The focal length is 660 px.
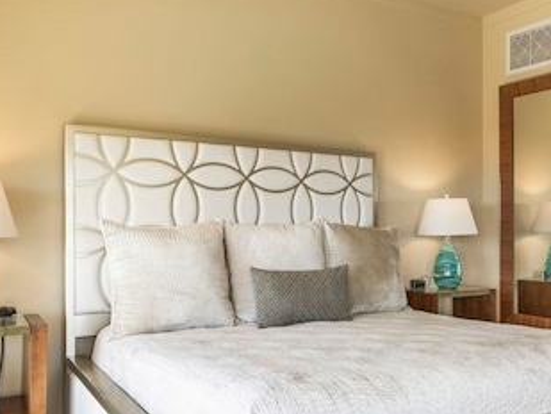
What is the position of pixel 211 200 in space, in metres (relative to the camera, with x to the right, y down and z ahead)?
(-0.37, -0.03, 4.03)

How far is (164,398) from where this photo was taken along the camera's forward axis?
232cm

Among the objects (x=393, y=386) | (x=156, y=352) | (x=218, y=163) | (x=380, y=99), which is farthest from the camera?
(x=380, y=99)

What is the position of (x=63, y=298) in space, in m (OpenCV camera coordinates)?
(-1.14, 0.51, 3.79)

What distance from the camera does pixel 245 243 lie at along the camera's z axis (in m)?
3.65

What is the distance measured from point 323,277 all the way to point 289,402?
168 cm

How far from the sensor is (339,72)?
4680 mm

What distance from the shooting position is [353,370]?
7.05 ft

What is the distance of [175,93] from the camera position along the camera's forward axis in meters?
4.12

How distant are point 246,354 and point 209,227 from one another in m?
1.21

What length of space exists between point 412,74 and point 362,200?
1139mm

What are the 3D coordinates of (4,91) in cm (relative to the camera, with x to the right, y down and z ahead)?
(-138, -59, 374)

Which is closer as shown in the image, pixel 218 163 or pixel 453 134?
pixel 218 163

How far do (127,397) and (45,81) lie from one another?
75.1 inches

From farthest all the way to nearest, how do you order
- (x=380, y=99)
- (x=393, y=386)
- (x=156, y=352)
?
(x=380, y=99), (x=156, y=352), (x=393, y=386)

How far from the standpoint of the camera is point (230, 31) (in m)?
4.31

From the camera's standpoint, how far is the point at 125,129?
3891 millimetres

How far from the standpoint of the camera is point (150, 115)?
4.05 m

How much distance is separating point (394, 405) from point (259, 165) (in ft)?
8.05

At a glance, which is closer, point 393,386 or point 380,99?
point 393,386

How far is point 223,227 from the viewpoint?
12.1 feet

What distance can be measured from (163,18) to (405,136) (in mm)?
1899

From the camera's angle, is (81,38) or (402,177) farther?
(402,177)
